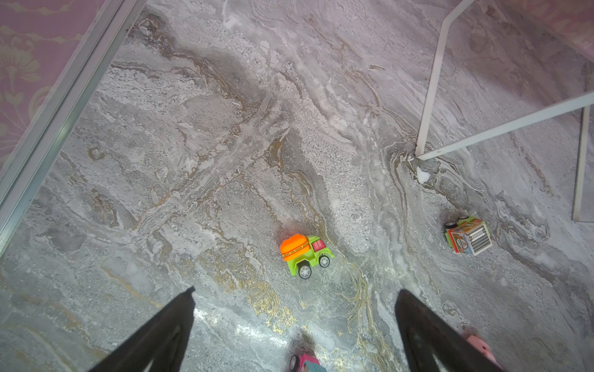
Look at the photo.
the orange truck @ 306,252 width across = 4.2cm.
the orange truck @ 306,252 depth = 21.3cm.
